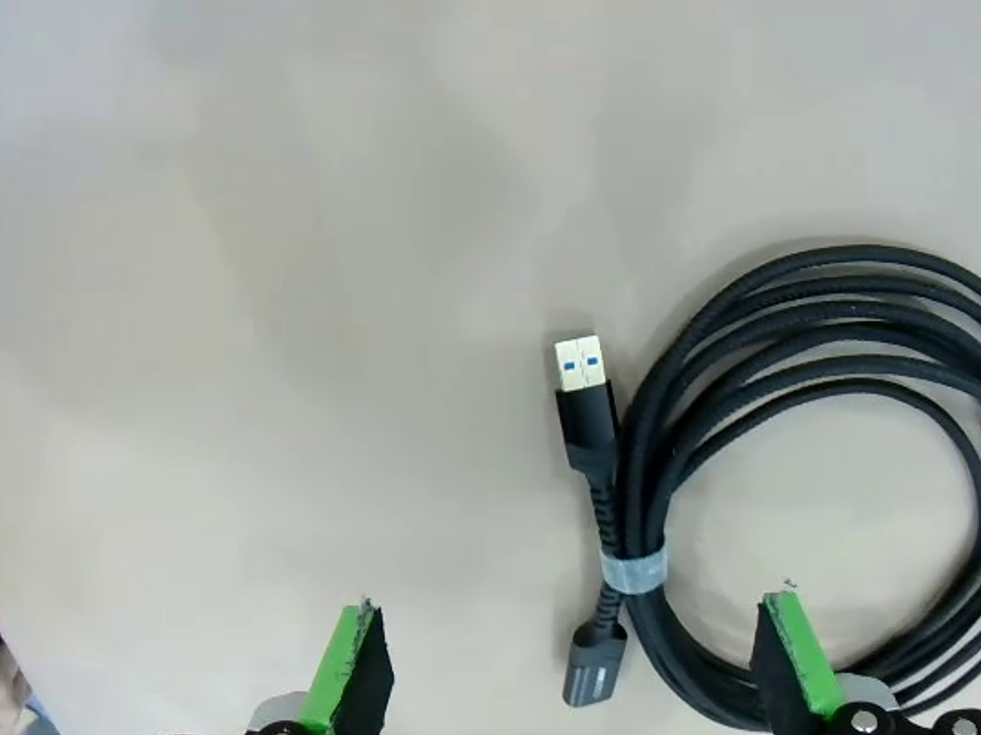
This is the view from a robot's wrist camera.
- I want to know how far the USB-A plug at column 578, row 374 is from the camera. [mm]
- Its depth is about 164 mm.
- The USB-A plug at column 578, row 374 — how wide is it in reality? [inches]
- My estimate is 0.5 in.
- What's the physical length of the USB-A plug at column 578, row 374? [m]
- Estimated 0.038 m.
